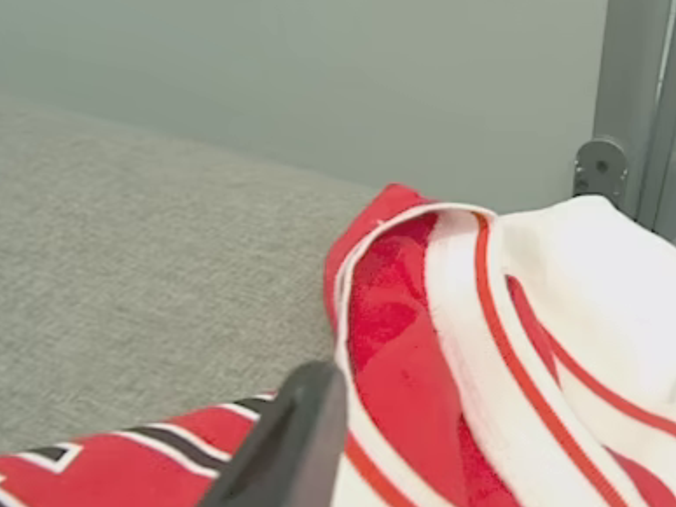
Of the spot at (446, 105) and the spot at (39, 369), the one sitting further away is the spot at (446, 105).
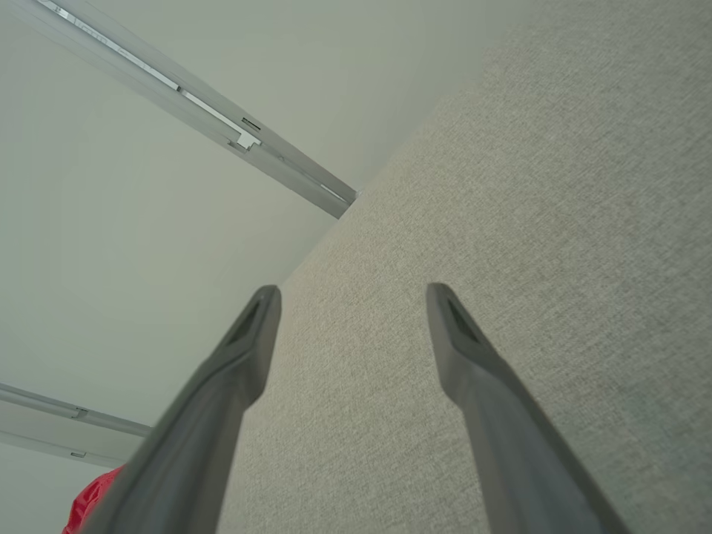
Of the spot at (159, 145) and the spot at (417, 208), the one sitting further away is the spot at (159, 145).
